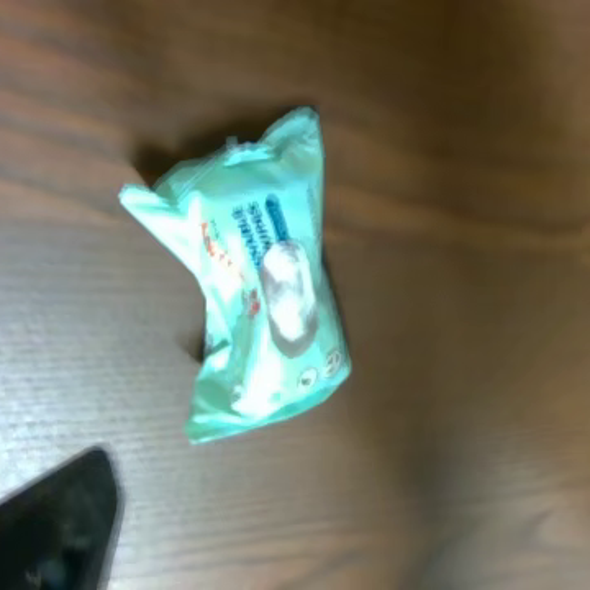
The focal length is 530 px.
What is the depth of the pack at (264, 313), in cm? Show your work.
Real span: about 10.8 cm
Edge pixels: (217, 151), (293, 414)
Span in pixels = sqrt((293 - 217)^2 + (414 - 151)^2) = 274 px
Depth = focal length * real span / span in pixels = 530 * 10.8 / 274 = 20.9 cm
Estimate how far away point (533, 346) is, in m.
0.319
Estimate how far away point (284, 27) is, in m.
0.205
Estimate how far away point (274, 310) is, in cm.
19.6
